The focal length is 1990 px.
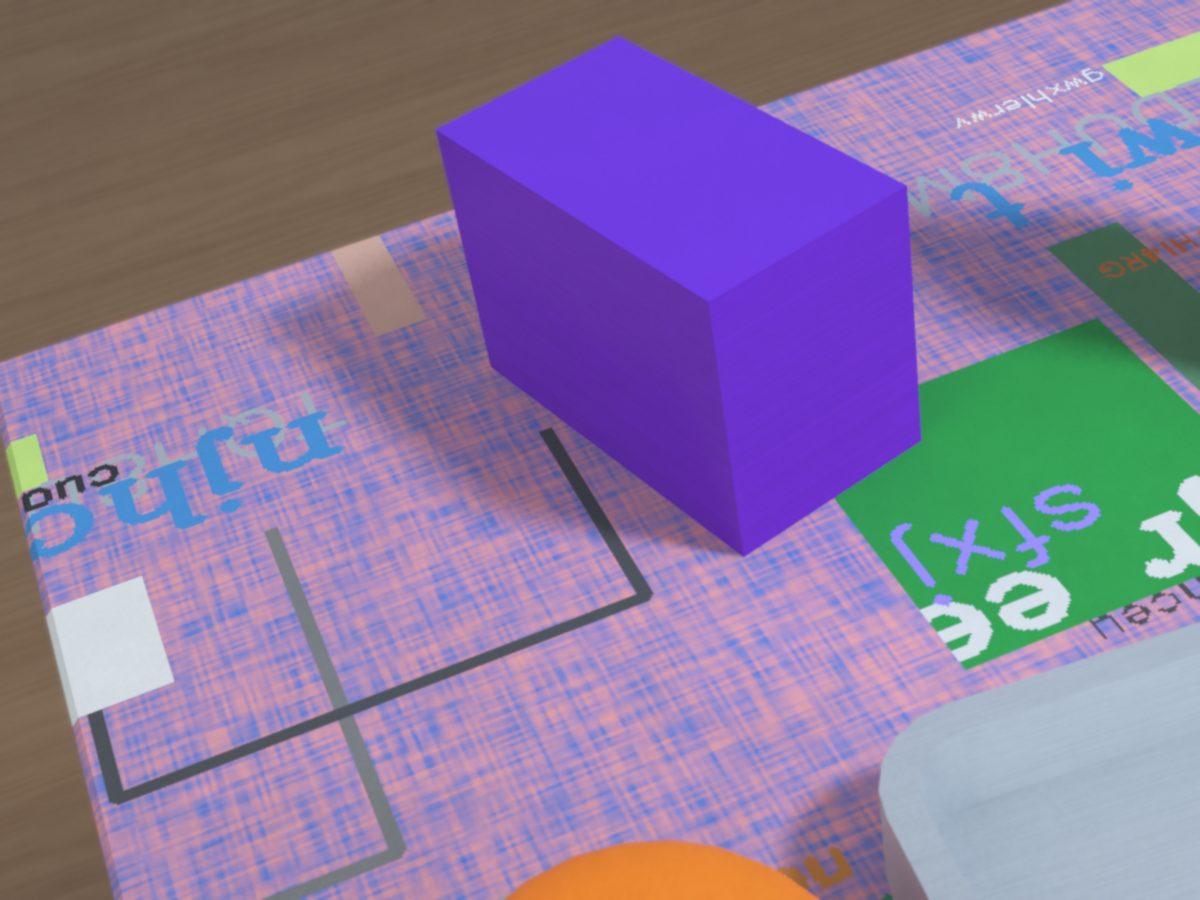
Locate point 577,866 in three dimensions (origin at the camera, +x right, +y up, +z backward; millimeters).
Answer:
(-4, -65, -310)

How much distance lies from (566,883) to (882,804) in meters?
0.079

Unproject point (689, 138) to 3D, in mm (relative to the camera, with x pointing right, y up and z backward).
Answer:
(20, 71, -454)

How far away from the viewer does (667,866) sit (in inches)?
12.00

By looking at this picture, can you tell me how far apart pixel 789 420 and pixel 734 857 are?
0.146 meters

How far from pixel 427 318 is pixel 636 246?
0.423 ft

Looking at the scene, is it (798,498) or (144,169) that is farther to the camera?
(144,169)

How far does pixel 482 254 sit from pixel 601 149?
1.89 inches

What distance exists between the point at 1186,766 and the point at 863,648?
2.85 inches

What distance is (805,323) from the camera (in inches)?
16.81

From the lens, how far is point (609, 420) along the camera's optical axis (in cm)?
47.5

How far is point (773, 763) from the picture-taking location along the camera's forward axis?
0.405m

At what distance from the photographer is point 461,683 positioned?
1.425 ft

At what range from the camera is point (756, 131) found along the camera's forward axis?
17.78 inches

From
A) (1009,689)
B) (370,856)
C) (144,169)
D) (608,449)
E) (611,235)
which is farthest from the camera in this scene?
(144,169)

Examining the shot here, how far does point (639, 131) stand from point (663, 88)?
1.9 centimetres

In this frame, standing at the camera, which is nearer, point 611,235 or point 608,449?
point 611,235

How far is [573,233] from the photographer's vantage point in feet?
1.445

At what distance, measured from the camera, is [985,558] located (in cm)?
44.0

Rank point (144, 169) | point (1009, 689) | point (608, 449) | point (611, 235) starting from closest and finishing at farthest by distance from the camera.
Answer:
point (1009, 689), point (611, 235), point (608, 449), point (144, 169)

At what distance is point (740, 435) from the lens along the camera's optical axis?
43.1cm

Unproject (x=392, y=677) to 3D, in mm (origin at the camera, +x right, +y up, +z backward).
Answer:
(-46, -50, -439)

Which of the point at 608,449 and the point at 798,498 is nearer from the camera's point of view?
the point at 798,498
